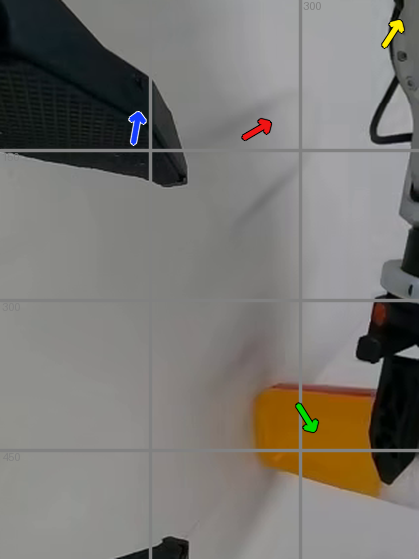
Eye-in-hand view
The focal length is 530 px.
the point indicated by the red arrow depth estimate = 350 mm
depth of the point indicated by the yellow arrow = 226 mm
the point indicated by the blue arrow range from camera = 75 mm
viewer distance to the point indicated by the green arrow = 318 mm
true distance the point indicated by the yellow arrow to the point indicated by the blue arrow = 196 mm
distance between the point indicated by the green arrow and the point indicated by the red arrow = 198 mm
